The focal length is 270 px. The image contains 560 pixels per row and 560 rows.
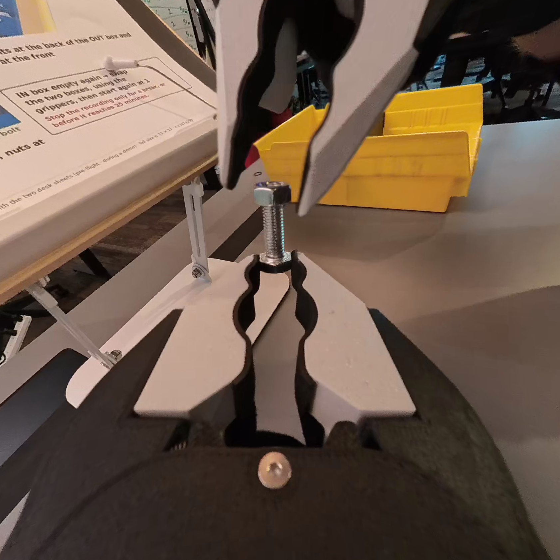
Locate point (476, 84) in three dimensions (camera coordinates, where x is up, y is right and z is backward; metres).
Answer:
(0.288, 0.290, -0.407)

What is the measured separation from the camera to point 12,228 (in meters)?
0.120

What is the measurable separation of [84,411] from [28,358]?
14.58 inches

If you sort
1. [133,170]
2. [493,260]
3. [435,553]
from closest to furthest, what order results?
1. [435,553]
2. [133,170]
3. [493,260]

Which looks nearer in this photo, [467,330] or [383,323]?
[383,323]

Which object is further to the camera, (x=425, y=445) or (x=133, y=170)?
(x=133, y=170)

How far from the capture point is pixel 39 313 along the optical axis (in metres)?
1.382

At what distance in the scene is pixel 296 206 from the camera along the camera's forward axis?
18.23 inches

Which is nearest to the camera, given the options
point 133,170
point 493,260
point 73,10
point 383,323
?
point 383,323

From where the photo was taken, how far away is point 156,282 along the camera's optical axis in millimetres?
383

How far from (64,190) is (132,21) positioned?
8.17 inches

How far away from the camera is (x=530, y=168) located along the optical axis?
397 mm

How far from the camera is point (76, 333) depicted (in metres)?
0.196

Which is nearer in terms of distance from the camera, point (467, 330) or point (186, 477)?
point (186, 477)

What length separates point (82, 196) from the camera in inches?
5.52

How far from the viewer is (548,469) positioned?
0.157 m

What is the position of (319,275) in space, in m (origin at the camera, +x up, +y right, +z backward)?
(0.002, 0.016, -0.112)

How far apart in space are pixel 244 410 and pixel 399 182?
0.329 meters

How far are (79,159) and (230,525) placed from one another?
20.3cm

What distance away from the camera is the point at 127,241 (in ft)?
6.985

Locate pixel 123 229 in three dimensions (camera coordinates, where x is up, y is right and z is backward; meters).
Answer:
(0.437, -1.361, -2.317)

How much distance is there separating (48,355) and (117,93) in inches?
11.80

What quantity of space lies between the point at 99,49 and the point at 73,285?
6.663 feet
